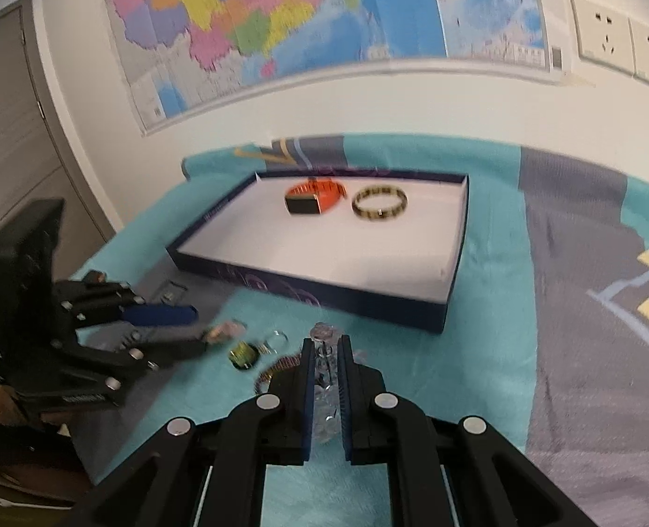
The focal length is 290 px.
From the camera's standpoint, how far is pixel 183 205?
479 millimetres

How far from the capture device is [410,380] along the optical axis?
160 mm

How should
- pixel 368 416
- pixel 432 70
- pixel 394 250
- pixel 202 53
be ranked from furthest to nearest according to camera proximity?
1. pixel 202 53
2. pixel 432 70
3. pixel 394 250
4. pixel 368 416

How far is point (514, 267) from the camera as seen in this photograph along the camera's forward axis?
7.95 inches

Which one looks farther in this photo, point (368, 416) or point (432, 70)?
point (432, 70)

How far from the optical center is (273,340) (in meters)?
0.209

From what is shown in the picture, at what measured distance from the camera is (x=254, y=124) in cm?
48.0

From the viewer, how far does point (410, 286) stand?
0.710 ft

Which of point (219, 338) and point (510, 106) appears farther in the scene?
point (510, 106)

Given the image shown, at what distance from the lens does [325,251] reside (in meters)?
0.273

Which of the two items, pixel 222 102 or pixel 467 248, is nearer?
pixel 467 248

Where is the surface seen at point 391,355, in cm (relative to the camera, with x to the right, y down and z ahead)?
(4.4, 6.0, 17.7)

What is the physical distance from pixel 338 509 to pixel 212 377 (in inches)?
5.18

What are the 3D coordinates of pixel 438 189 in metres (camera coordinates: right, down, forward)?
(0.127, -0.084, 0.297)

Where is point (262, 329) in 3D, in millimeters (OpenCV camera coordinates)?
(-49, 52, 219)

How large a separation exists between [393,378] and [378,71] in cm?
37.2

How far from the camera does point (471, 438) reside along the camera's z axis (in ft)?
0.189

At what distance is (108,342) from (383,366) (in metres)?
0.286

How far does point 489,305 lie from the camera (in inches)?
7.27

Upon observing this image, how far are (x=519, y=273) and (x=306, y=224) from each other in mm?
221

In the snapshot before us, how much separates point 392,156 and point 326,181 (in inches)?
4.34

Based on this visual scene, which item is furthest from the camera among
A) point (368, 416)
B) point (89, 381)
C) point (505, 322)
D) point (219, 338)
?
point (219, 338)

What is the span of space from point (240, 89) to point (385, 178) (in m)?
0.331
